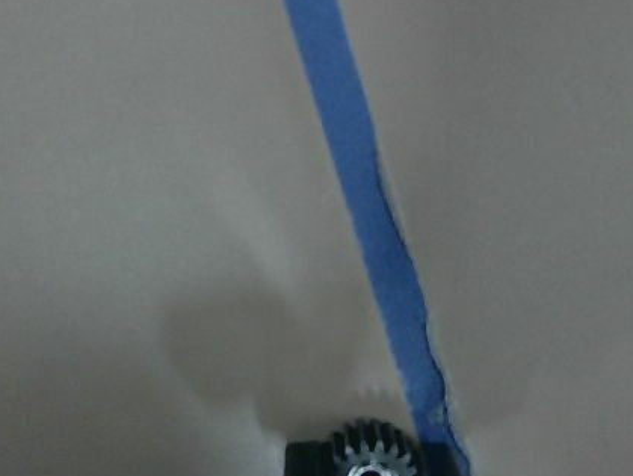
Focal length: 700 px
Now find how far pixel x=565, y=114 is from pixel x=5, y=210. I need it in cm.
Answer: approximately 12 cm
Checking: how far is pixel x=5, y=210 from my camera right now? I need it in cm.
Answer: approximately 14 cm
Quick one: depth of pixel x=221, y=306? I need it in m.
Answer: approximately 0.15 m
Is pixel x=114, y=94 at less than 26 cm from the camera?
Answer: yes
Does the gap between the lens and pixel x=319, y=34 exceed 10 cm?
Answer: yes
